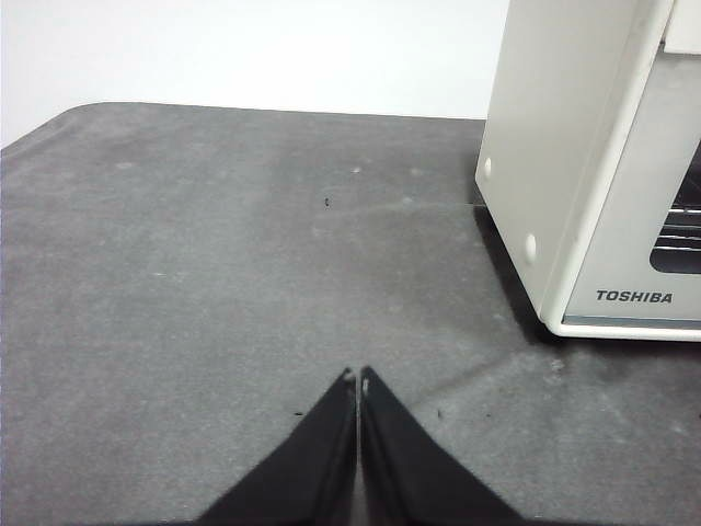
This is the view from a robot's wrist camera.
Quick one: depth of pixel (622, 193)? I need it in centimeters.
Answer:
Somewhere near 23.1 cm.
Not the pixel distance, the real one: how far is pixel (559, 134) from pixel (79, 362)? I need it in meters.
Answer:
Best guess: 0.289 m.
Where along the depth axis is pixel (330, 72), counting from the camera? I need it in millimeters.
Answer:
Pixel (330, 72) sits about 656 mm away.
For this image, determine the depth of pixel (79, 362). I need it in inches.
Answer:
Close to 10.9 in.
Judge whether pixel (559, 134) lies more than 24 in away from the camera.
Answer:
no
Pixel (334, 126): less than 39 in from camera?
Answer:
yes
